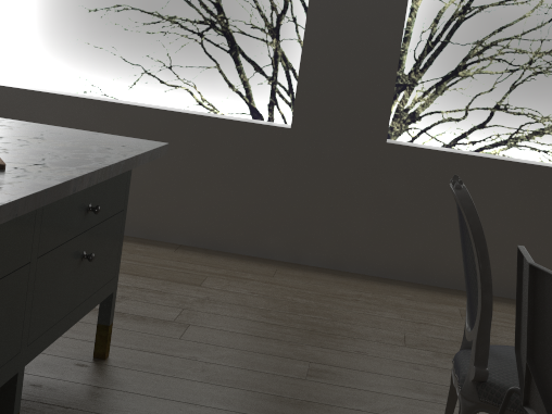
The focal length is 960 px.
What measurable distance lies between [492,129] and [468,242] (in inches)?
119

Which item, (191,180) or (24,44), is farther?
(24,44)

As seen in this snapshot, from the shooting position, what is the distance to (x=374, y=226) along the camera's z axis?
4.95 m

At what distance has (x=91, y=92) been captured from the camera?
17.8 feet

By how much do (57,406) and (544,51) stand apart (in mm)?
3443

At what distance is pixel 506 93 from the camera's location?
17.0 ft

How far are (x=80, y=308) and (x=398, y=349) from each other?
1450 mm

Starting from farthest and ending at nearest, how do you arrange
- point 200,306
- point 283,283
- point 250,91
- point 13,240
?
point 250,91 > point 283,283 > point 200,306 > point 13,240

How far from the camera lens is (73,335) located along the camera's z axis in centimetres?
338

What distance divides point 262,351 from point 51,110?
2186 millimetres

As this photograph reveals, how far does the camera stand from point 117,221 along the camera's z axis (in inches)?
120

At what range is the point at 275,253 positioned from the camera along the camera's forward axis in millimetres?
5033

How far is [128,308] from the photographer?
3.79 metres

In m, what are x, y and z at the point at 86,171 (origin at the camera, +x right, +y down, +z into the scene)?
(-0.46, -0.09, 2.34)

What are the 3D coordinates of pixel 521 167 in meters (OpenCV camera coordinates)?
(1.22, -0.20, 4.83)

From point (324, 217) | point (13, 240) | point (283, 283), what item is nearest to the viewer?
point (13, 240)

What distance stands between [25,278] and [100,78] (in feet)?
10.8

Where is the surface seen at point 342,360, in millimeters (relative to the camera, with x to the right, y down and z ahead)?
(242, 554, 3533)

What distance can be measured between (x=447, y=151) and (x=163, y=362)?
2.19 m

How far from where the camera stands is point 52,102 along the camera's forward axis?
5050 mm

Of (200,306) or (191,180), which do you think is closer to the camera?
(200,306)

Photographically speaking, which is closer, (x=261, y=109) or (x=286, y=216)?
(x=286, y=216)

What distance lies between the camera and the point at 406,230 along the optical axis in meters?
4.94
